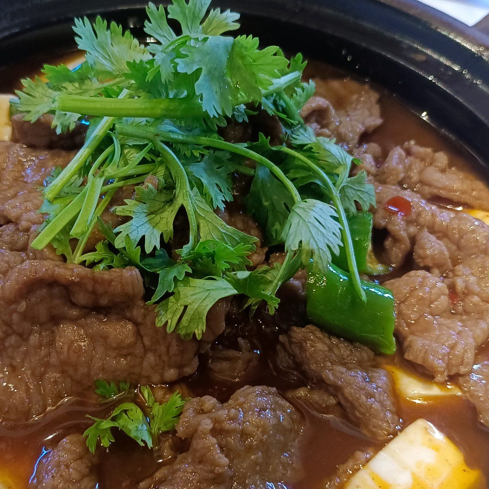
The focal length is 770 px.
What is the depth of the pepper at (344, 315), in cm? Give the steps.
Endpoints: (305, 287), (394, 326)
Actual size ~ 2.9 cm
Apparent size = sqrt((394 - 305)**2 + (326 - 287)**2) = 97 px
Depth = focal length * actual size / apparent size = 770 * 2.9 / 97 = 23.0 cm
